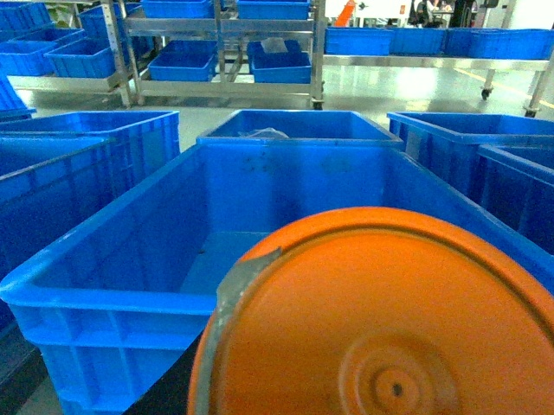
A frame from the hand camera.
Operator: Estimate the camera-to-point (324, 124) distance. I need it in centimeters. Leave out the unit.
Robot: 98.9
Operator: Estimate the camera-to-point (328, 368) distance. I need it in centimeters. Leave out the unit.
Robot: 7.9
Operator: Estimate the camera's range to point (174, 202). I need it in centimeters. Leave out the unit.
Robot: 42.3
